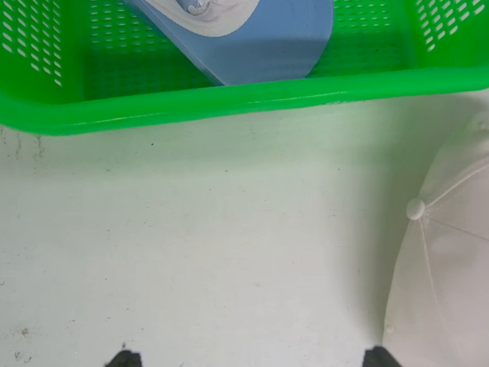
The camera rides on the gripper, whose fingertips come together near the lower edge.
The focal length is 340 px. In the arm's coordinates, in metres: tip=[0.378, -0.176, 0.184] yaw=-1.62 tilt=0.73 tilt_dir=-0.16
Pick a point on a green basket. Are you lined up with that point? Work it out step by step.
Green basket: at (246, 104)
Where the gripper would land if it went straight down: (233, 302)
Offset right in the picture: about 0.003 m
Offset up in the picture: about 0.109 m
Picture right, in the arm's axes = (cos(yaw), sin(yaw)) = (cos(-1.62), sin(-1.62)) = (-0.049, -0.999)
Picture up, in the arm's axes = (-sin(yaw), cos(yaw)) = (0.999, -0.049)
Move = offset right * picture right + offset up * picture up = 0.003 * (-0.049, -0.999) + 0.109 * (0.999, -0.049) = (0.109, -0.008) m
Target = tip + move = (0.378, -0.176) + (0.109, -0.008) = (0.487, -0.184) m
Length of the move = sqrt(0.109^2 + (-0.008)^2) = 0.109 m
Lined up (within 0.02 m)? 0.109 >= 0.02, so no
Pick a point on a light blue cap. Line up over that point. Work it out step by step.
Light blue cap: at (248, 19)
Where the gripper would land if it went straight down: (233, 302)
Offset right in the picture: about 0.010 m
Offset up in the picture: about 0.224 m
Picture right, in the arm's axes = (cos(yaw), sin(yaw)) = (cos(-1.62), sin(-1.62)) = (-0.049, -0.999)
Picture up, in the arm's axes = (-sin(yaw), cos(yaw)) = (0.999, -0.049)
Move = offset right * picture right + offset up * picture up = 0.010 * (-0.049, -0.999) + 0.224 * (0.999, -0.049) = (0.223, -0.021) m
Target = tip + move = (0.378, -0.176) + (0.223, -0.021) = (0.601, -0.197) m
Length of the move = sqrt(0.223^2 + (-0.021)^2) = 0.224 m
Lined up already (within 0.02 m)? 0.224 >= 0.02, so no
